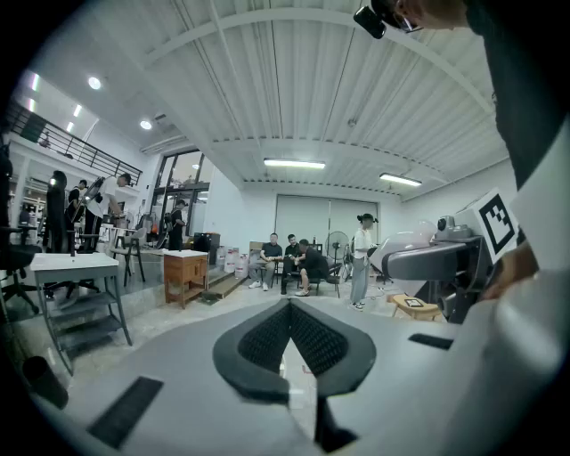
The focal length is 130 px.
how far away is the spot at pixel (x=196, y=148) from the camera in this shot 4.82 m
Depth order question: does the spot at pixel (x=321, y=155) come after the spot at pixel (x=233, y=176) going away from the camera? nope
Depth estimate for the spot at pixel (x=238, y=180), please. 3.73 m
